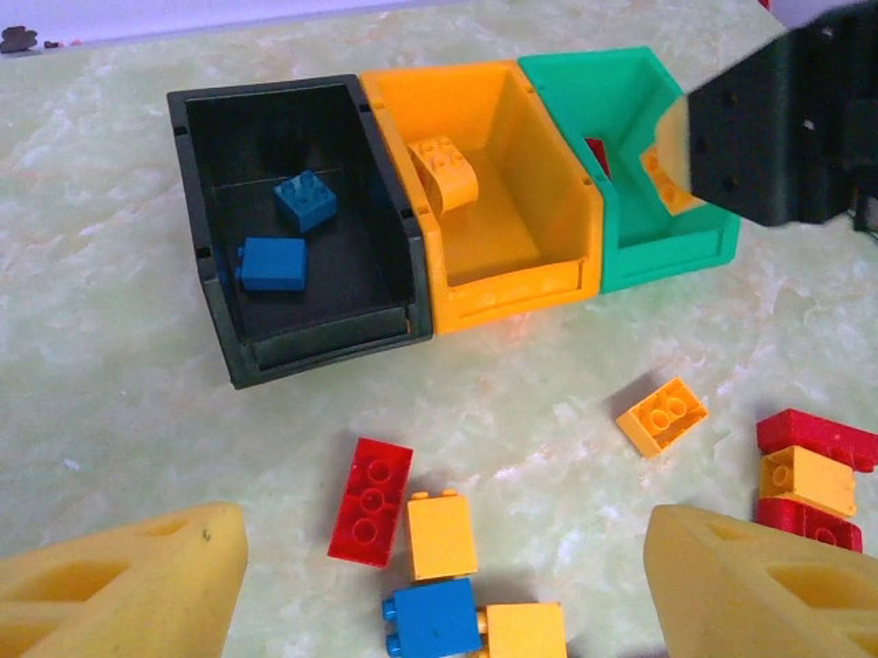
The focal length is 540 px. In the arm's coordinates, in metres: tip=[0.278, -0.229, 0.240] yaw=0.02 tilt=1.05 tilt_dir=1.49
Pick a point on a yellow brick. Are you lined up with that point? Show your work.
Yellow brick: pixel (441, 527)
Where the gripper would land if lowered straight down: (374, 594)
Error right in the image ~ 0.030 m
Error up in the image ~ 0.030 m
Image right, in the arm's axes = (cos(yaw), sin(yaw)) = (cos(0.02), sin(0.02)) = (1.000, 0.020)
Image up, in the arm's axes = (-sin(yaw), cos(yaw)) = (-0.020, 1.000)
Move = error right * image right + error up * image up = 0.030 * (1.000, 0.020) + 0.030 * (-0.020, 1.000) = (0.029, 0.031) m
New position = tip + move = (0.278, -0.229) + (0.029, 0.031) = (0.307, -0.198) m
Distance to move = sqrt(0.029**2 + 0.031**2) = 0.042 m
Lined up (within 0.02 m)? 0.042 >= 0.02, so no
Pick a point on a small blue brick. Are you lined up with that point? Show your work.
Small blue brick: pixel (303, 198)
Where the gripper would land if lowered straight down: (374, 594)
Error right in the image ~ -0.070 m
Error up in the image ~ 0.242 m
Image right, in the arm's axes = (cos(yaw), sin(yaw)) = (cos(0.02), sin(0.02)) = (1.000, 0.020)
Image up, in the arm's axes = (-sin(yaw), cos(yaw)) = (-0.020, 1.000)
Move = error right * image right + error up * image up = -0.070 * (1.000, 0.020) + 0.242 * (-0.020, 1.000) = (-0.075, 0.241) m
New position = tip + move = (0.278, -0.229) + (-0.075, 0.241) = (0.203, 0.012) m
Distance to move = sqrt((-0.075)**2 + 0.241**2) = 0.252 m
Lined up (within 0.02 m)? 0.252 >= 0.02, so no
